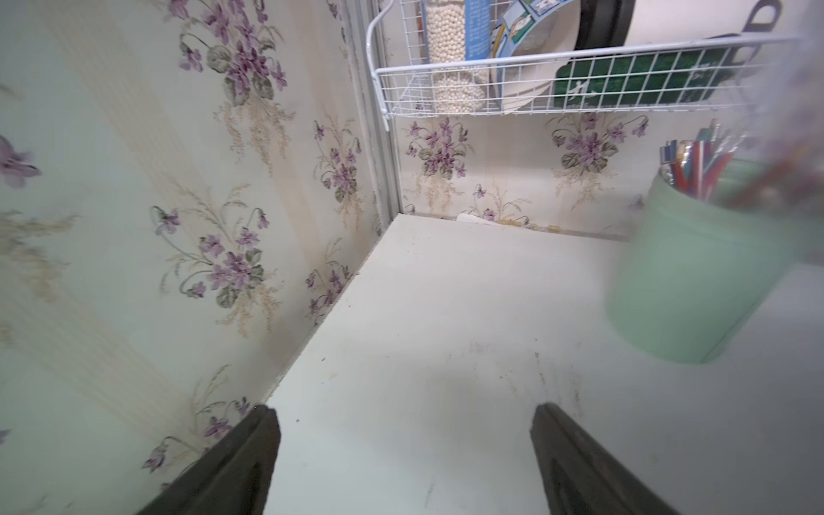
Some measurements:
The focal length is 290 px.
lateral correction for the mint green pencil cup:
Right 22.9 centimeters.
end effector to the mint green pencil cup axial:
13.2 centimeters.
